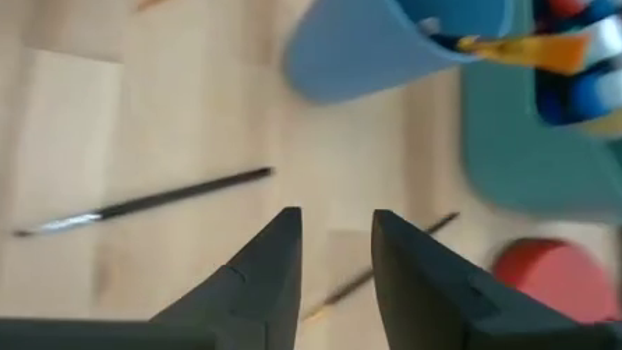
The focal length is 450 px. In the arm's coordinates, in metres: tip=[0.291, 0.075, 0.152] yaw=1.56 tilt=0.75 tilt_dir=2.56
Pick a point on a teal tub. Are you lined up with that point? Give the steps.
Teal tub: at (555, 173)
Spot straight below the gripper: (186, 261)
Error right in the picture ≈ 0.215 m
Error up in the picture ≈ 0.056 m
Picture right, in the arm's axes = (cos(yaw), sin(yaw)) = (cos(1.56), sin(1.56)) = (0.011, 1.000)
Picture up, in the arm's axes = (-sin(yaw), cos(yaw)) = (-1.000, 0.011)
Move = error right × picture right + error up × picture up = 0.215 × (0.011, 1.000) + 0.056 × (-1.000, 0.011) = (-0.054, 0.216) m
Target = tip + move = (0.291, 0.075) + (-0.054, 0.216) = (0.237, 0.291) m
Distance to move = √((-0.054)² + 0.216²) = 0.223 m
Lined up (within 0.02 m)? 0.223 ≥ 0.02, so no
